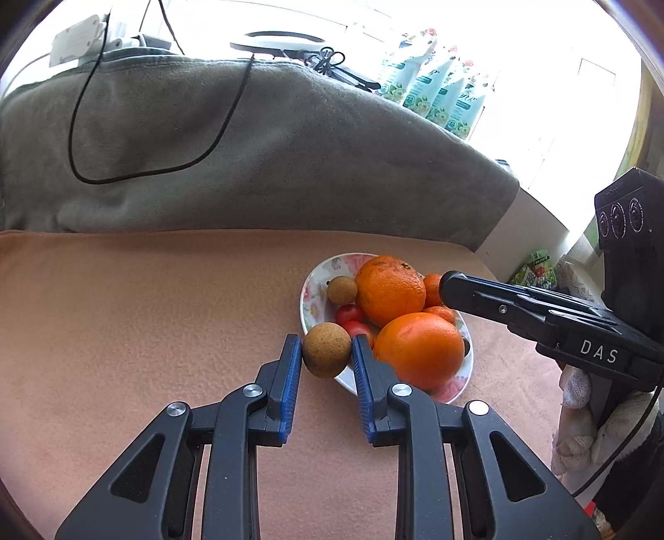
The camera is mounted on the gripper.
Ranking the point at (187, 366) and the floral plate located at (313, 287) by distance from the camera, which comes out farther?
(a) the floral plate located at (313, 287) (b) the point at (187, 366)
a
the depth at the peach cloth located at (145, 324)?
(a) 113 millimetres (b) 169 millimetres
b
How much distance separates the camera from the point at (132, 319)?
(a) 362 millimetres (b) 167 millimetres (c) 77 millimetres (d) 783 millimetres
b
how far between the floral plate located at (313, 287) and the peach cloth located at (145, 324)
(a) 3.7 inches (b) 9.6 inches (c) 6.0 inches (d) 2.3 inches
c
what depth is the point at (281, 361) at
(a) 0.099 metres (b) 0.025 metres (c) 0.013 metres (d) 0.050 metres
a
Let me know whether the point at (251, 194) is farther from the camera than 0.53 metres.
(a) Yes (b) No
b
